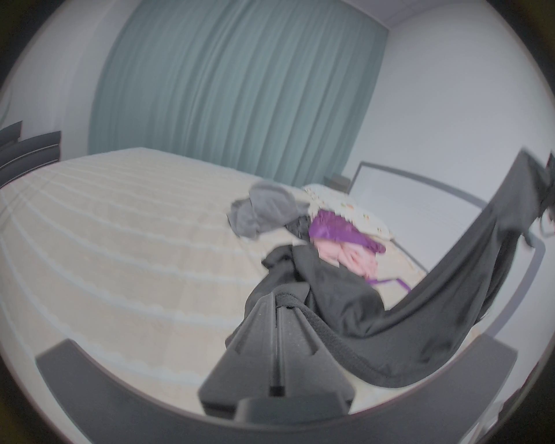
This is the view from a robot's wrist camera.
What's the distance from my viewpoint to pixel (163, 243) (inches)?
9.8
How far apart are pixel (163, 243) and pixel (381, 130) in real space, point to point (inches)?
65.3
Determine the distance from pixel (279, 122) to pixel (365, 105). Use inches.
39.5
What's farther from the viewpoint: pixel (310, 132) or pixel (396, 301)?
pixel (310, 132)
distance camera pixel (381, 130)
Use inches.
41.5
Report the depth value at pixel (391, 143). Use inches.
36.8
